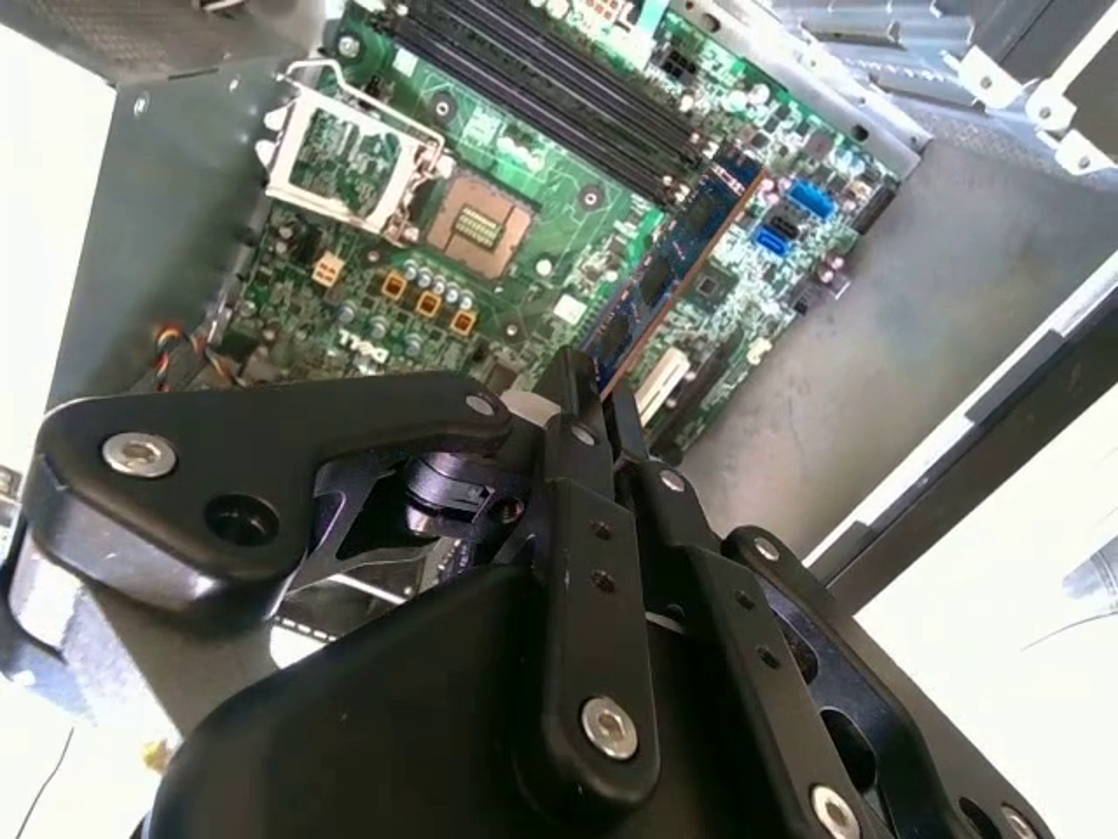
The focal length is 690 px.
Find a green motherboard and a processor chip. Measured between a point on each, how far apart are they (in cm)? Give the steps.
Green motherboard: pixel (514, 243), depth ≈ 32.4 cm
Processor chip: pixel (479, 228), depth ≈ 32.3 cm
Gap across the image ≈ 1.8 cm
Depth gap = 32.4 - 32.3 = 0.1 cm
Total distance = √(gap across the image² + depth gap²) = √(1.8² + 0.1²) = 1.8 cm
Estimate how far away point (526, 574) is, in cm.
8.7
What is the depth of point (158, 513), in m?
0.066
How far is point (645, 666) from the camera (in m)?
0.072
